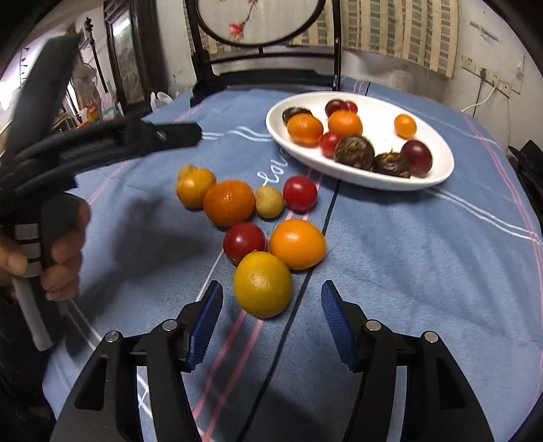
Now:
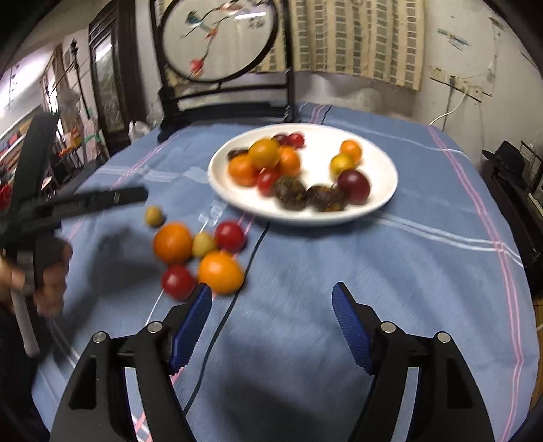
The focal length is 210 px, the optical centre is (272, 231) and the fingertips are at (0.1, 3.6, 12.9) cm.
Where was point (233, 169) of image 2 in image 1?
[295, 126]
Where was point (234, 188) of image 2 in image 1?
[296, 146]
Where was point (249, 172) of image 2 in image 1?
[313, 131]
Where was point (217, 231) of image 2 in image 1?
[286, 185]
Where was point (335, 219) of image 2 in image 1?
[407, 184]
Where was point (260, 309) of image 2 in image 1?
[344, 273]
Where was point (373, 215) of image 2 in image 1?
[433, 188]
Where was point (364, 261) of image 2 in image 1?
[434, 231]
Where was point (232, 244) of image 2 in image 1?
[305, 200]
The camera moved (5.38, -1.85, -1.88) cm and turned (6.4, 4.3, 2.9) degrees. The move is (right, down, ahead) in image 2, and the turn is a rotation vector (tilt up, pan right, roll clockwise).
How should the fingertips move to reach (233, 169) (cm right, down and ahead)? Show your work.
Same point in image 1: (295, 126)
Lens distortion: too large to triangulate
Depth ≈ 25.3 cm
Right of the camera ≈ -5.0 cm
Down from the camera ≈ -7.9 cm
Offset = (right, down, depth) - fingertips = (-5.0, -7.9, 25.3) - (0.1, 3.6, 12.9) = (-5.1, -11.5, 12.4) cm
Would closing now pinch that exact spot? no
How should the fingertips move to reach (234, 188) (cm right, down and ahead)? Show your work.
Same point in image 1: (296, 146)
Lens distortion: small
With the camera's turn undone = (296, 146) rotated by (-6.4, -4.3, -2.9) degrees = (276, 172)
Disparity in x = 276 - 234 = 42 px
Pixels from centre = 276 - 272 = 4 px
Depth = (focal length · move right - pixels from centre · move ahead) / disparity = (210 · 5.38 - 4 · (-1.88)) / 42 = (1129.8 - (-7.52)) / 42 = 1137.32 / 42 = 27.1 cm
Right of the camera ≈ -5.1 cm
Down from the camera ≈ -5.7 cm
Offset = (right, down, depth) - fingertips = (-5.1, -5.7, 27.1) - (0.1, 3.6, 12.9) = (-5.2, -9.3, 14.2) cm
Would closing now pinch that exact spot? no
